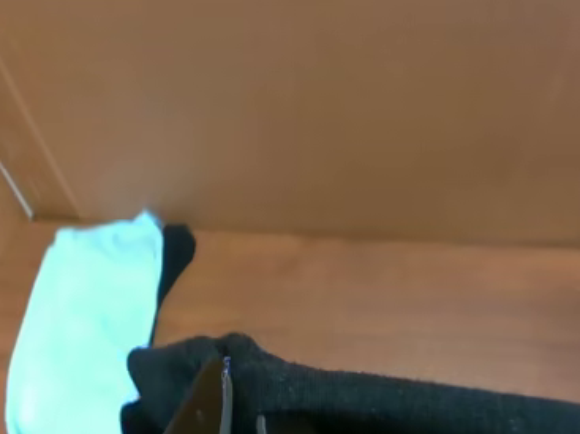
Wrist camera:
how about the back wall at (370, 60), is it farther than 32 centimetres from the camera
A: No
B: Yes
B
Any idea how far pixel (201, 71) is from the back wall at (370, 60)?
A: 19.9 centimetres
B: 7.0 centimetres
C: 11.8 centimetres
A
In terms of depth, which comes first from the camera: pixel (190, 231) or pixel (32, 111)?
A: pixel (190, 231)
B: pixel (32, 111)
B
